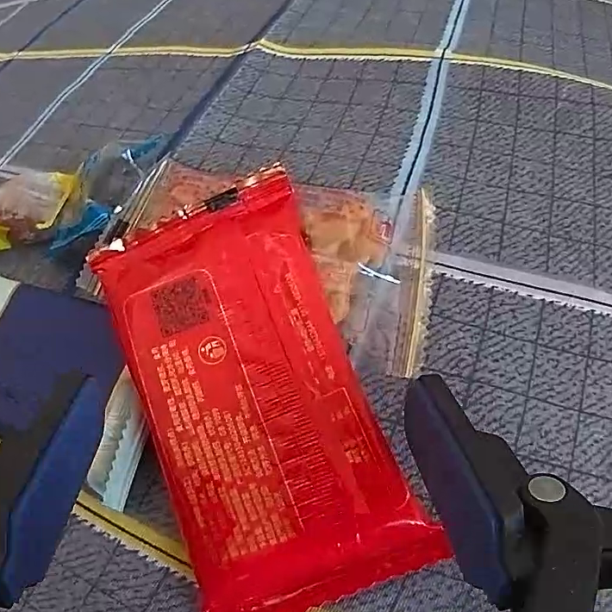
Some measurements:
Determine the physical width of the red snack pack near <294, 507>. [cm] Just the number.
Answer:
4.9
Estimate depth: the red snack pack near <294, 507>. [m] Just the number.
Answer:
0.106
